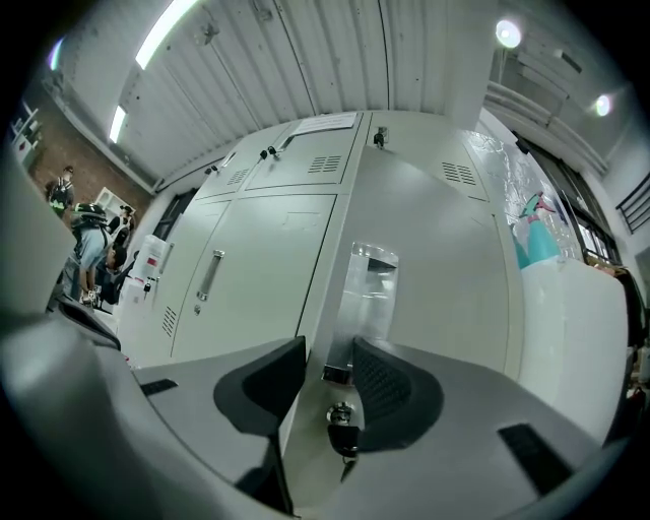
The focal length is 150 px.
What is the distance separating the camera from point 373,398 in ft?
0.230

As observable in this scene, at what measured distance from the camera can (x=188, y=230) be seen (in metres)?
0.385

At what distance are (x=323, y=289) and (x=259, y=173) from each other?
0.391 m

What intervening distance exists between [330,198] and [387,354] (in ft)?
0.866

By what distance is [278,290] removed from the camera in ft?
0.745

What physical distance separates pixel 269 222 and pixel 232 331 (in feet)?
0.689

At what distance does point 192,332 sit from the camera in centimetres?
24.0

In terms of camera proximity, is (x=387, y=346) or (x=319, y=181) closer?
(x=387, y=346)

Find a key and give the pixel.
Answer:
(343, 434)

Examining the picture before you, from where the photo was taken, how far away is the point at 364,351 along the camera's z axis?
0.087 meters

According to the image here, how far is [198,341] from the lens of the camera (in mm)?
229

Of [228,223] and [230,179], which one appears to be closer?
[228,223]

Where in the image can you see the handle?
(367, 280)

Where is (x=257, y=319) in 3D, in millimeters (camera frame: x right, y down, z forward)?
(-106, 88, 218)

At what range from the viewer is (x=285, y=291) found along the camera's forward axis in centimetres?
22.3

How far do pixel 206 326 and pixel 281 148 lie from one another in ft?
1.726

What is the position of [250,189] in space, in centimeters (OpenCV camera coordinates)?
(-20.1, -19.5, 36.2)

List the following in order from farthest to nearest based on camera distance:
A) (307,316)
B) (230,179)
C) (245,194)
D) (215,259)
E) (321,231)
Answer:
1. (230,179)
2. (245,194)
3. (215,259)
4. (321,231)
5. (307,316)

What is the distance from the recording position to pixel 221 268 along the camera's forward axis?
0.911 feet
